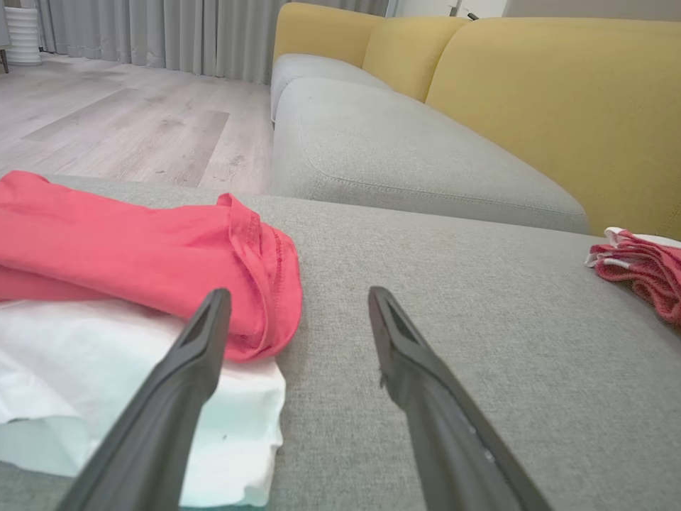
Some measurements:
[INFO] dist the yellow backrest at pixel (587,107) to the point at (529,284): 72 cm
[INFO] the yellow backrest at pixel (587,107) depth estimate: 79 cm
[INFO] farther target (the point at (546,38), the point at (529,284)): the point at (546,38)
[INFO] measured distance the point at (31,91) to the point at (118,304): 246 cm
